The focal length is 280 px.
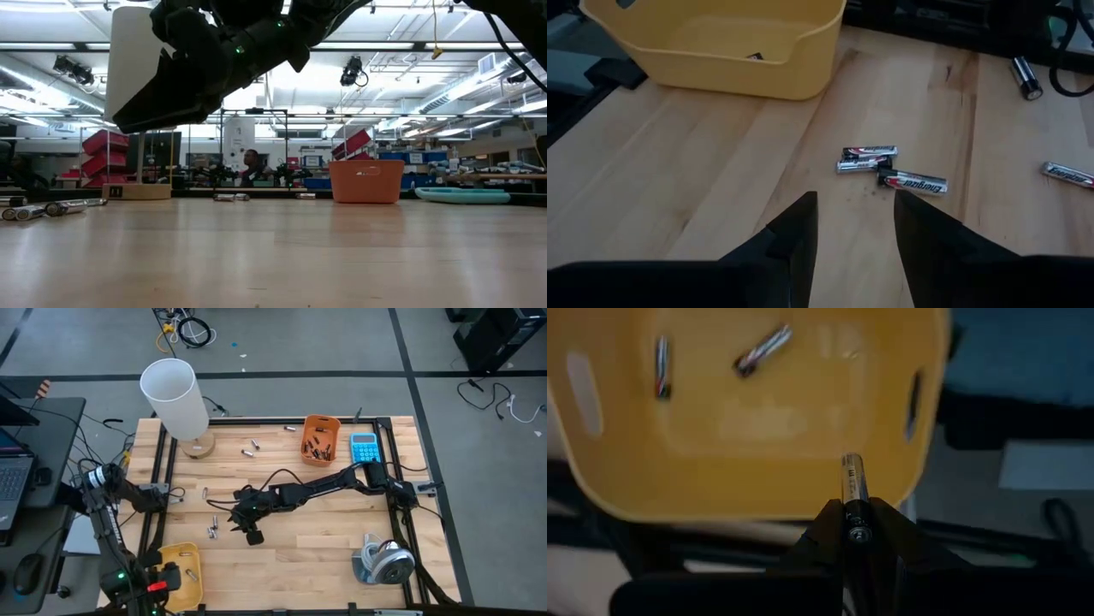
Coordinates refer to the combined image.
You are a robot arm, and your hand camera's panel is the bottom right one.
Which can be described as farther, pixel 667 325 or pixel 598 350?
pixel 667 325

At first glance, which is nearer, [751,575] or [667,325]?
[751,575]

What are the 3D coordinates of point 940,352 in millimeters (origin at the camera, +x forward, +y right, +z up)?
(153, 66, 62)

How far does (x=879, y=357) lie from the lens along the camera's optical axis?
0.22m

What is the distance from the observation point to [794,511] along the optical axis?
184mm

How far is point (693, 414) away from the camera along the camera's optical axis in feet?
0.73

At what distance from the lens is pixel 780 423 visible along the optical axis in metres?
0.23

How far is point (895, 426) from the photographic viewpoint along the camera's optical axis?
0.20m

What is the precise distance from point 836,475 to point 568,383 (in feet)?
0.57

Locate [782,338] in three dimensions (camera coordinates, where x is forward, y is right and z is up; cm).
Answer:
(20.1, -2.9, 9.2)

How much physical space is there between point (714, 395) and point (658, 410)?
0.05 metres

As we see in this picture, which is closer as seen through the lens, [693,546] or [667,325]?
[667,325]

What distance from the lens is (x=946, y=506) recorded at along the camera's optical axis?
29.8cm

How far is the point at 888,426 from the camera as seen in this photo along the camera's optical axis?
20.9cm

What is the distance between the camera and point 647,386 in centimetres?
20.9

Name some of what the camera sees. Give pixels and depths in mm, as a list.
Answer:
- yellow bin [616, 470]: 173 mm

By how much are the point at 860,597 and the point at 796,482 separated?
0.14 m

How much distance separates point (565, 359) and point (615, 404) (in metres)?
0.04
